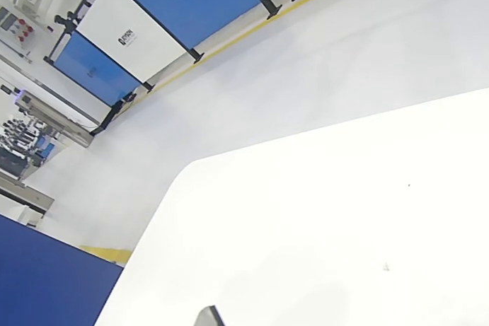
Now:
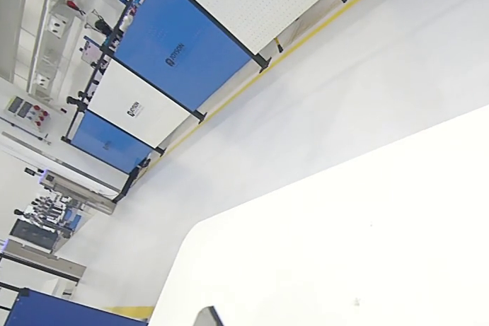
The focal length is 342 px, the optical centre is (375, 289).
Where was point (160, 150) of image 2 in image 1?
[148, 86]
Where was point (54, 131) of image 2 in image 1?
[37, 49]
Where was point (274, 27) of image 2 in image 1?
out of view
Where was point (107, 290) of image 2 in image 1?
[74, 227]
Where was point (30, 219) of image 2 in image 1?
[0, 141]
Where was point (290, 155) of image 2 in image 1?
[291, 111]
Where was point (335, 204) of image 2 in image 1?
[365, 156]
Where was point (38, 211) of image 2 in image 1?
[9, 133]
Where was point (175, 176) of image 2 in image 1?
[161, 116]
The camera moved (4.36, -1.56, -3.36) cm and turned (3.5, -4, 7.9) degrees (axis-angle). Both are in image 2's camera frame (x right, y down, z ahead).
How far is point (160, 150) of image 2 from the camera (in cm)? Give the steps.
Match in image 1: (148, 86)
Lens distortion: too large to triangulate
Estimated depth ≈ 432.3 cm
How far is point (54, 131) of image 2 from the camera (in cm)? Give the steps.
Match in image 1: (37, 49)
Lens distortion: too large to triangulate
Estimated depth ≈ 407.3 cm
